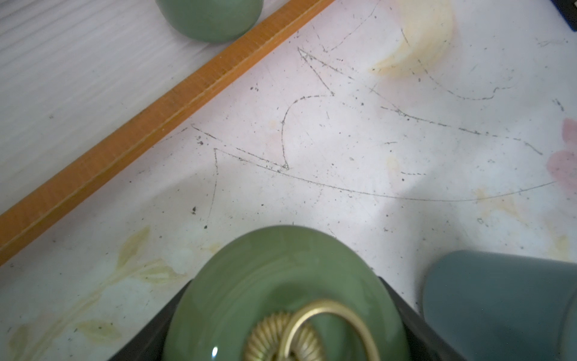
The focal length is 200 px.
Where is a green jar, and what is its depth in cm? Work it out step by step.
Pixel: (209, 20)
Edge pixels: (168, 21), (256, 21)
Apparent span = 256 - 168 = 88 px
Physical span: about 6.1 cm
Depth = focal length * physical span / apparent span = 200 * 6.1 / 88 = 13.9 cm
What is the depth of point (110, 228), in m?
0.134
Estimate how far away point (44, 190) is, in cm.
11.3
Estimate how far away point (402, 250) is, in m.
0.152
